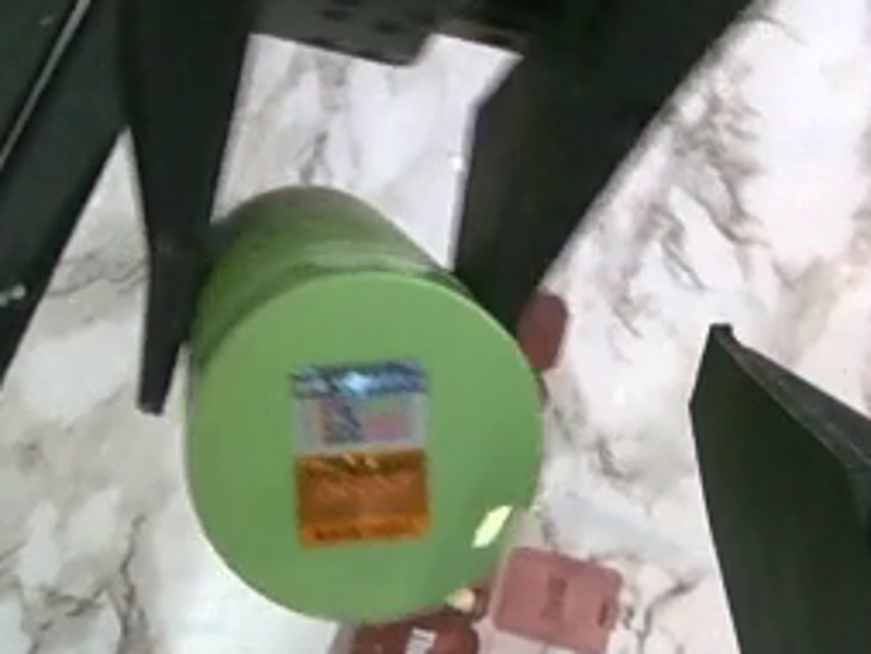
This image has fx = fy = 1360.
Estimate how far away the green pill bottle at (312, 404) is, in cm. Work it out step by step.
True span ≈ 4.7 cm
Edge pixels: (187, 404), (542, 404)
Apparent span = 542 − 187 = 355 px
Distance = focal length × true span / apparent span = 1360 × 4.7 / 355 = 18.0 cm
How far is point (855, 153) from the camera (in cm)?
52.9
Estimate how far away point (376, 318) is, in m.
0.178
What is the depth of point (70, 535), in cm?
44.4
